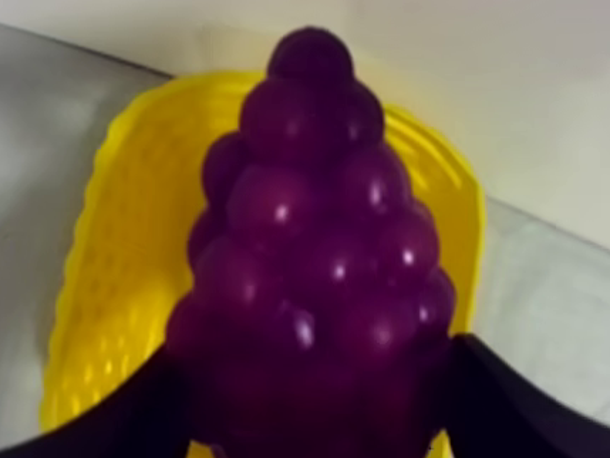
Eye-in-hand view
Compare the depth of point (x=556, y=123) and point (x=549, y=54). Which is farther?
point (x=556, y=123)
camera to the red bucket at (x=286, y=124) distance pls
not found
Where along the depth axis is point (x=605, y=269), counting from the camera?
401 mm
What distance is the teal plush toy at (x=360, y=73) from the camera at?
no teal plush toy visible
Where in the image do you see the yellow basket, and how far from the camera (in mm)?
(x=120, y=280), 256 mm
